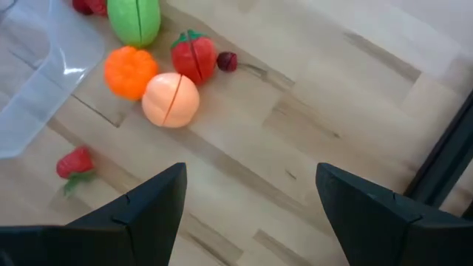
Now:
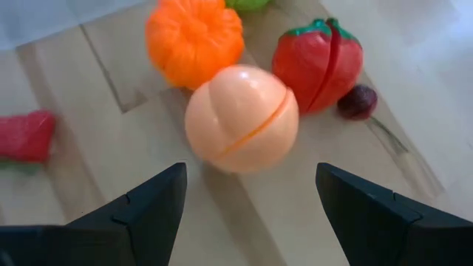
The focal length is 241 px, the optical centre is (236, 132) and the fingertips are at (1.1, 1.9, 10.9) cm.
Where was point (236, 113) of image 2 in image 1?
[161, 99]
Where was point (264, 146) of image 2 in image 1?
[181, 106]
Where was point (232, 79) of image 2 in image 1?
[154, 84]
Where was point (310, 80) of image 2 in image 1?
[190, 65]
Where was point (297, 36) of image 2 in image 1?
[175, 47]
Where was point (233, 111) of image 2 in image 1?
[160, 99]
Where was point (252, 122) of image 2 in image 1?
[169, 99]
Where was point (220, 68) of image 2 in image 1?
[148, 82]
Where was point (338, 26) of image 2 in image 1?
[190, 33]
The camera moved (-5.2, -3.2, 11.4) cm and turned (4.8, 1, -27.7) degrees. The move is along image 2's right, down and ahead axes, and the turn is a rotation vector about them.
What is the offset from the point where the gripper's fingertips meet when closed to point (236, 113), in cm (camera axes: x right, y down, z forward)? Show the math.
In image 1: (161, 99)
Lens distortion: small
Corrected for the turn = (161, 99) rotated by (-4.8, -1, 27.7) degrees = (177, 87)
Shift in x = 177 - 236 = -59 px
Pixels from centre = 177 - 236 = -59 px
Depth = (focal length · move right - pixels from centre · move ahead) / shift = (241 · (-5.2) - (-59) · 11.4) / (-59) = (-1253.2 - (-672.6)) / (-59) = -580.6 / (-59) = 9.8 cm
Right of the camera = (x - centre x) · depth / focal length = (236 - 236) · 9.8 / 241 = 0.0 cm
Down from the camera = (y - centre y) · depth / focal length = (113 - 132) · 9.8 / 241 = -0.8 cm
From the fingertips = (right, down, depth) - fingertips = (0.0, -0.8, 9.8) - (1.1, 1.9, 10.9) = (-1.1, -2.7, -1.1) cm
Would closing now pinch that exact spot? no
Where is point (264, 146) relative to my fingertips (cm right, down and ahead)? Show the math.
In image 1: (181, 106)
Lens distortion: small
Corrected for the turn = (181, 106) rotated by (-4.8, -1, 27.7) degrees = (191, 102)
Shift in x = 191 - 264 = -73 px
Pixels from centre = 191 - 236 = -45 px
Depth = (focal length · move right - pixels from centre · move ahead) / shift = (241 · (-5.2) - (-45) · 11.4) / (-73) = (-1253.2 - (-513)) / (-73) = -740.2 / (-73) = 10.1 cm
Right of the camera = (x - centre x) · depth / focal length = (264 - 236) · 10.1 / 241 = 1.2 cm
Down from the camera = (y - centre y) · depth / focal length = (146 - 132) · 10.1 / 241 = 0.6 cm
From the fingertips = (right, down, depth) - fingertips = (1.2, 0.6, 10.1) - (1.1, 1.9, 10.9) = (0.1, -1.3, -0.8) cm
Would closing now pinch that exact spot? maybe
